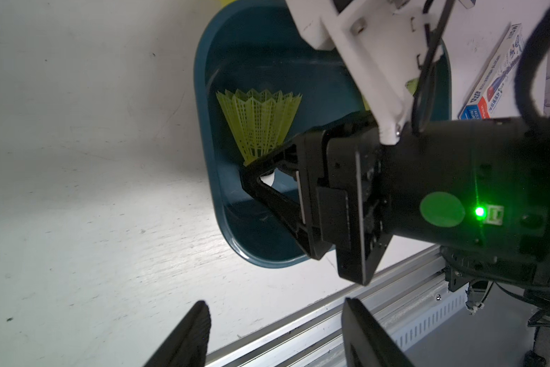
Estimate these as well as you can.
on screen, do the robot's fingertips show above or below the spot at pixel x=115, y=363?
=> above
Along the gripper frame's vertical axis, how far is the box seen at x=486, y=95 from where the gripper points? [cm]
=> 3.0cm up
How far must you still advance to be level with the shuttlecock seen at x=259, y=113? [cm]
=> 11.2cm
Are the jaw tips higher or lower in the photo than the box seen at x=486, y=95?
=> lower
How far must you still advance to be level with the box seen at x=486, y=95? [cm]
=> 30.7cm
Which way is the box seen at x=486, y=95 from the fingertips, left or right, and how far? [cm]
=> 31.3cm right
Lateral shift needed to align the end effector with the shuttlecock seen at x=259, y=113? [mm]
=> 15mm left
